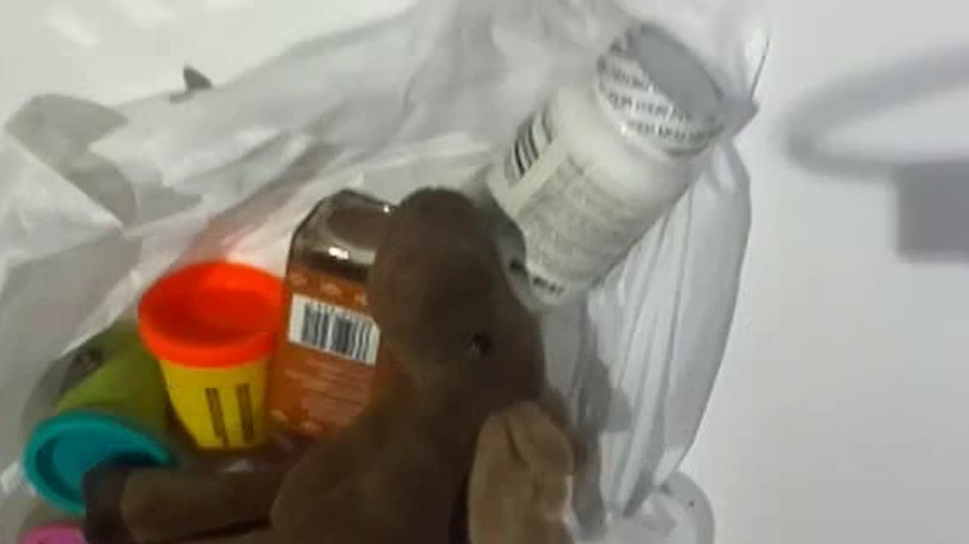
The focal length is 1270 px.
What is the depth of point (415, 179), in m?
0.429
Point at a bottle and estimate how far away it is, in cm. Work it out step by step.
Position in the image: (604, 168)
Edge pixels: (523, 244), (699, 57)
Apparent size = sqrt((699 - 523)**2 + (244 - 57)**2) = 257 px
Physical size ~ 7.9 cm
Depth = focal length * physical size / apparent size = 1270 * 7.9 / 257 = 39.0 cm
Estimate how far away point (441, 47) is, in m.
0.403
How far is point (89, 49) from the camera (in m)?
0.423
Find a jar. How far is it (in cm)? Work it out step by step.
Position in the image: (326, 361)
Edge pixels: (316, 437), (346, 191)
Apparent size = sqrt((346 - 316)**2 + (437 - 191)**2) = 248 px
Physical size ~ 8.3 cm
Depth = focal length * physical size / apparent size = 1270 * 8.3 / 248 = 42.5 cm
